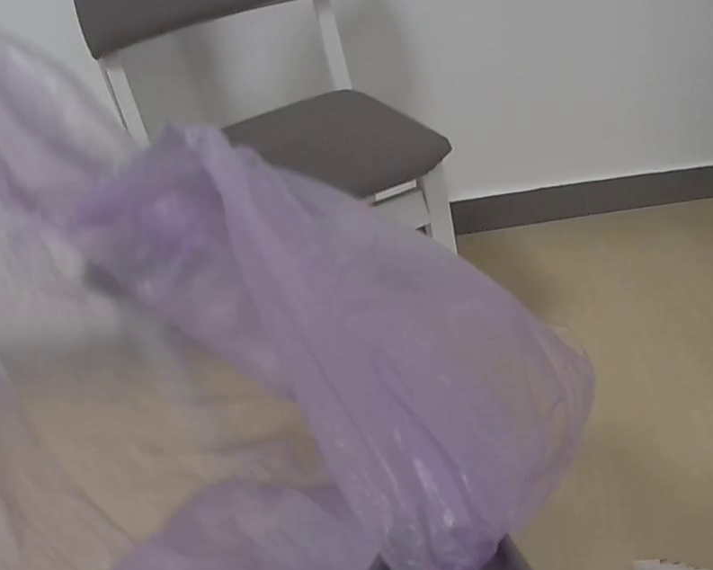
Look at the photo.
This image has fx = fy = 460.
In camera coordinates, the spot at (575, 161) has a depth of 94.3 centimetres.
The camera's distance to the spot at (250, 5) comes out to 63.9 centimetres.
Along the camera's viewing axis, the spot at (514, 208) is 102.8 centimetres out.
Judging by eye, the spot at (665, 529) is 45.9 centimetres from the camera.
